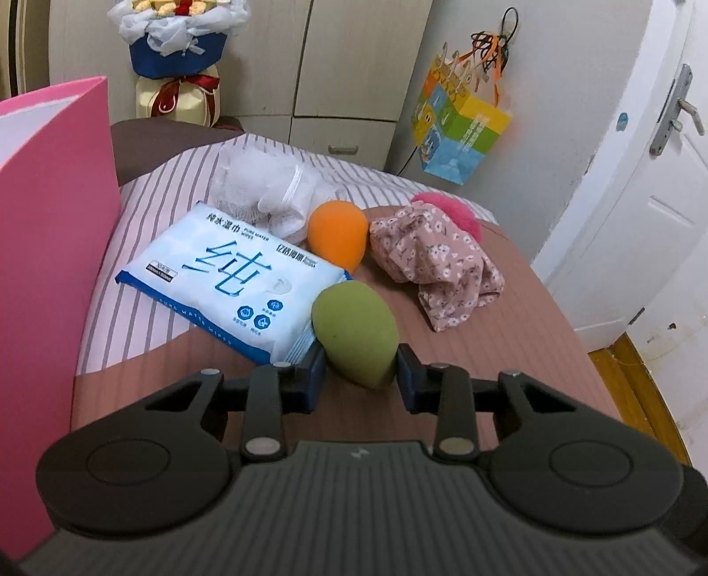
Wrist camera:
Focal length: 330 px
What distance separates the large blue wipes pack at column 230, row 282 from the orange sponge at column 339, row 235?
I'd say 7.0 cm.
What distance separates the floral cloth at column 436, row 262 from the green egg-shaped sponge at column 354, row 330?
I'd say 6.2 cm.
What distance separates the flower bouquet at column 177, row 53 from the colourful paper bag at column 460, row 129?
I'd say 54.1 cm.
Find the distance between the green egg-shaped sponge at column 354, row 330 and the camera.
13.8 cm, roughly.
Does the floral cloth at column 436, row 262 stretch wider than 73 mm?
no
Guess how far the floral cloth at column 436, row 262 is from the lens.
Close to 17.1 cm.
